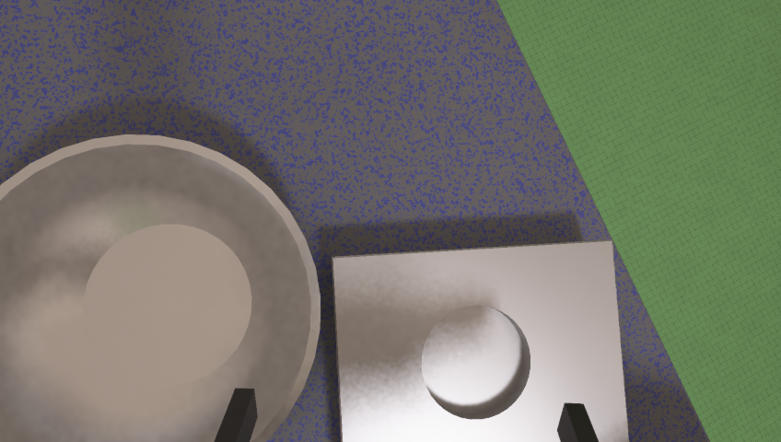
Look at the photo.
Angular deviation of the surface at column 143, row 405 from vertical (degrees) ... 56
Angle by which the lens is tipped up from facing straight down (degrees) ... 8
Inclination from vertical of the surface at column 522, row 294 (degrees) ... 90
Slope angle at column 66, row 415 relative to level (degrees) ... 55
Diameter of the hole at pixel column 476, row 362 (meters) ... 0.04
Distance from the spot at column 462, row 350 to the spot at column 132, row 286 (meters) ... 0.12
